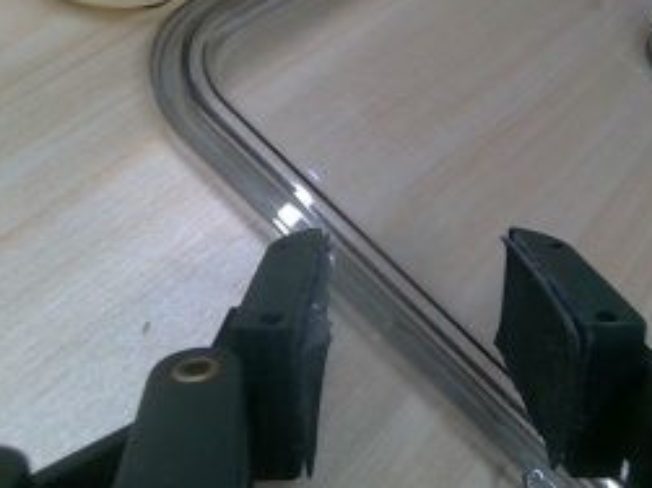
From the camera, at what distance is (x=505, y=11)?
0.174 m

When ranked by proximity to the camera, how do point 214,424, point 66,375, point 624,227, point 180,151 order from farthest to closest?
point 624,227 → point 180,151 → point 66,375 → point 214,424

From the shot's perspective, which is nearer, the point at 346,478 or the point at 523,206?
the point at 346,478

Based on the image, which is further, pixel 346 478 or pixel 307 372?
pixel 346 478

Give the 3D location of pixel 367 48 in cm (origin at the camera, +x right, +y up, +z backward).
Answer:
(1.2, 5.4, -15.4)

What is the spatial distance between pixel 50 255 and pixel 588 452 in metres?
0.100

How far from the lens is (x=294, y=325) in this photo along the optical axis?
2.86 inches

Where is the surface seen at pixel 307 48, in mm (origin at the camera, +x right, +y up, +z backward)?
(-5, 52, -148)

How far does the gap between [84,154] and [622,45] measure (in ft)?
0.552

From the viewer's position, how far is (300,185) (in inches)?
5.16

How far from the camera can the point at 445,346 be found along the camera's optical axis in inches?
4.81

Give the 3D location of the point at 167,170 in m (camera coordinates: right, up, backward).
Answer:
(-0.034, 0.016, -0.125)

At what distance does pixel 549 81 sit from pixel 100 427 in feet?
0.489

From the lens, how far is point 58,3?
0.136 metres

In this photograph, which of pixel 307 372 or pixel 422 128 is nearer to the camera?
pixel 307 372

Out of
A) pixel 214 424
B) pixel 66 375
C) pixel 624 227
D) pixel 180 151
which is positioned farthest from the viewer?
pixel 624 227

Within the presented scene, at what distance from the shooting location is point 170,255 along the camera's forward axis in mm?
118

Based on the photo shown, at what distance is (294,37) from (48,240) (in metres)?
0.079

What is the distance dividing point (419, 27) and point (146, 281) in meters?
0.106

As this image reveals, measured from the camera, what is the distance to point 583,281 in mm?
78

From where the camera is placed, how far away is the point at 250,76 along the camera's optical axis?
0.140 meters

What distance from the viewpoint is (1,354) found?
4.08 inches

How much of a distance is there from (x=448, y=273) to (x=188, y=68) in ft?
0.258
